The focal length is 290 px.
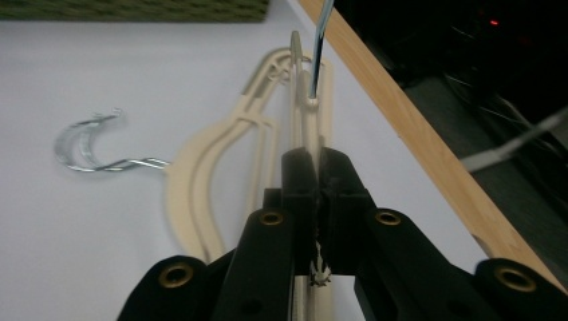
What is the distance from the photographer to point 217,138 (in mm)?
265

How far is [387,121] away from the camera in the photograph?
383mm

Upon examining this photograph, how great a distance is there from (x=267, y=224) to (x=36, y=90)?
0.27m

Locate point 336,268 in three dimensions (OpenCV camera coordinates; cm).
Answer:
(1.4, 2.9, 7.8)

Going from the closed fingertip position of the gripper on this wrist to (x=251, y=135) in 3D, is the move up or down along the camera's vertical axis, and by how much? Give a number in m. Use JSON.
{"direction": "up", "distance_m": 0.030}

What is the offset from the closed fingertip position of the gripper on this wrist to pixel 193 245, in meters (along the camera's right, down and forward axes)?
(-0.074, 0.056, 0.099)

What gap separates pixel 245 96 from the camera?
30.3 cm

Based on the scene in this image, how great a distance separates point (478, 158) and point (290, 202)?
160.1 cm

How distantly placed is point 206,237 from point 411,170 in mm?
231

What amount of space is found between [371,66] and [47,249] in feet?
1.42

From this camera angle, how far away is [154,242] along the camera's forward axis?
0.672 ft

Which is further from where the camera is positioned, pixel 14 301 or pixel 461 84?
pixel 461 84

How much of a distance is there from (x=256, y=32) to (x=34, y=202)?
0.29m

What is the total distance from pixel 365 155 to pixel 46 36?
32.9cm

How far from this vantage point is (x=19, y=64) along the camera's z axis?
244mm

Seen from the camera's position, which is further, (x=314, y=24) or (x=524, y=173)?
(x=524, y=173)

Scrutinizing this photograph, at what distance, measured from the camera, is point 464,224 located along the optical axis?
1.074ft

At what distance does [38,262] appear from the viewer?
17.9cm

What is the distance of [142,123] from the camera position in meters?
0.25

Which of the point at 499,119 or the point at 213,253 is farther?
the point at 499,119

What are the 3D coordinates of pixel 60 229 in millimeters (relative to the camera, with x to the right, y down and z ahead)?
(-148, 46, 192)

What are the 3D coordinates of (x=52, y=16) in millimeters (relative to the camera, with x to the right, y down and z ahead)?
(-219, -136, 274)

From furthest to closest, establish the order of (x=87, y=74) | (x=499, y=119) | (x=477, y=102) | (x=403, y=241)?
(x=499, y=119) > (x=477, y=102) > (x=87, y=74) > (x=403, y=241)

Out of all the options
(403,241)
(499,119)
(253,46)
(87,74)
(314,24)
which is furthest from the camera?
(499,119)

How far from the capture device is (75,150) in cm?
22.1

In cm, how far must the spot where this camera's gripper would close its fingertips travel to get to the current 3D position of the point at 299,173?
2.8

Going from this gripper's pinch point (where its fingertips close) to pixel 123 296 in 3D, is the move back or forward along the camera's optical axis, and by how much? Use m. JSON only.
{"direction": "forward", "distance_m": 0.071}
